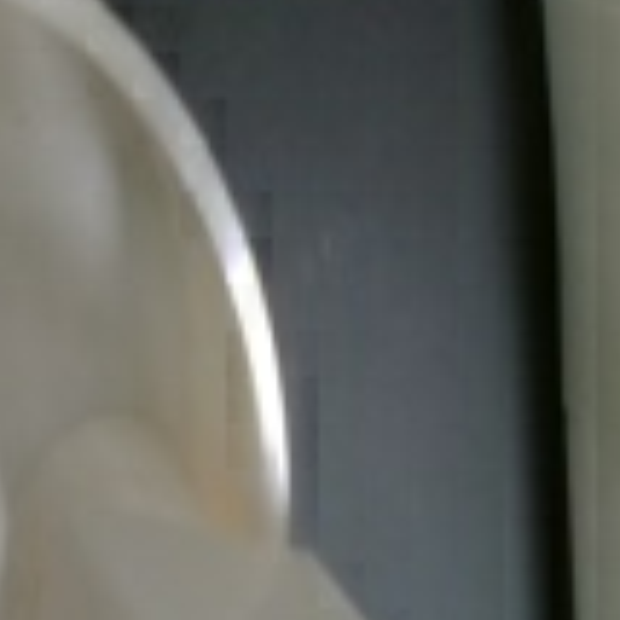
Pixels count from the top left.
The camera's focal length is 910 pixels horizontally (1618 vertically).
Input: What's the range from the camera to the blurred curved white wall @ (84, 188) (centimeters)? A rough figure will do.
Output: Approximately 9 cm
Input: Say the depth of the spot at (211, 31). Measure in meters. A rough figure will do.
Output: Approximately 0.13 m
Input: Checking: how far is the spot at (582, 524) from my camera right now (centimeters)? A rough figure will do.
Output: Approximately 19 cm
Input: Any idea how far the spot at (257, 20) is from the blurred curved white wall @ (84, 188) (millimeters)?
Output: Approximately 50 mm
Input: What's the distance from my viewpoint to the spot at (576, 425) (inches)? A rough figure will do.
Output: Approximately 7 in
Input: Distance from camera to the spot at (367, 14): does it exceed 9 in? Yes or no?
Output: No
